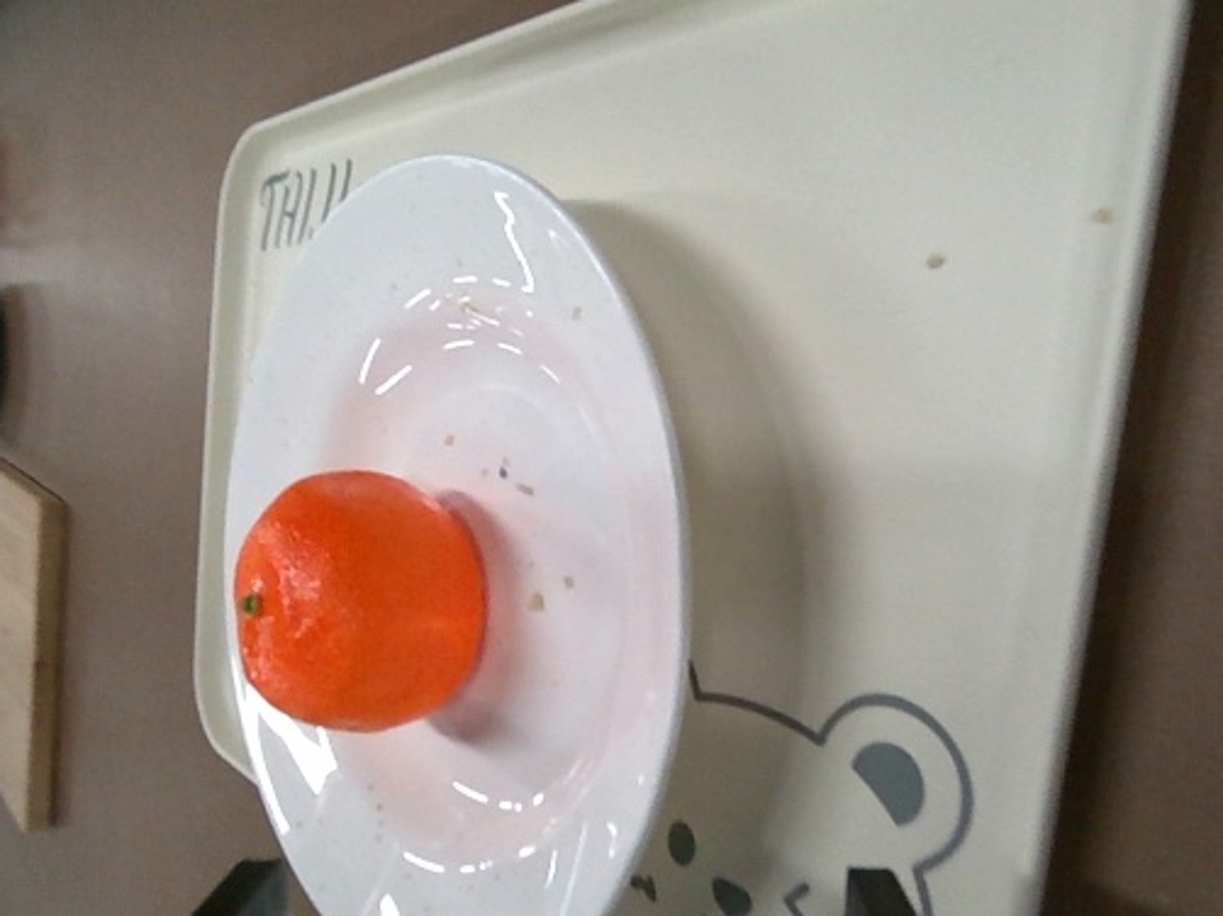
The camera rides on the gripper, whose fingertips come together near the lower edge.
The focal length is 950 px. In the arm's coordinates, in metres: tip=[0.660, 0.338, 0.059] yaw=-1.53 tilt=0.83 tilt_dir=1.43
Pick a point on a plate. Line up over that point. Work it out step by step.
Plate: pixel (454, 347)
Spot straight below the gripper: (788, 820)
Gap right in the image ≈ -0.094 m
Gap up in the image ≈ 0.117 m
Image right, in the arm's axes = (cos(yaw), sin(yaw)) = (cos(-1.53), sin(-1.53)) = (0.041, -0.999)
Image up, in the arm's axes = (-sin(yaw), cos(yaw)) = (0.999, 0.041)
Move = gap right × image right + gap up × image up = -0.094 × (0.041, -0.999) + 0.117 × (0.999, 0.041) = (0.113, 0.099) m
Goal = tip + move = (0.660, 0.338) + (0.113, 0.099) = (0.773, 0.437) m
Length of the move = √(0.113² + 0.099²) = 0.150 m
Lined up before moving (within 0.02 m)? 0.150 ≥ 0.02, so no
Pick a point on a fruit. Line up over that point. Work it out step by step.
Fruit: pixel (356, 588)
Spot straight below the gripper: (788, 820)
Gap right in the image ≈ -0.086 m
Gap up in the image ≈ 0.052 m
Image right, in the arm's axes = (cos(yaw), sin(yaw)) = (cos(-1.53), sin(-1.53)) = (0.041, -0.999)
Image up, in the arm's axes = (-sin(yaw), cos(yaw)) = (0.999, 0.041)
Move = gap right × image right + gap up × image up = -0.086 × (0.041, -0.999) + 0.052 × (0.999, 0.041) = (0.048, 0.088) m
Goal = tip + move = (0.660, 0.338) + (0.048, 0.088) = (0.708, 0.426) m
Length of the move = √(0.048² + 0.088²) = 0.100 m
Lined up before moving (within 0.02 m)? 0.100 ≥ 0.02, so no
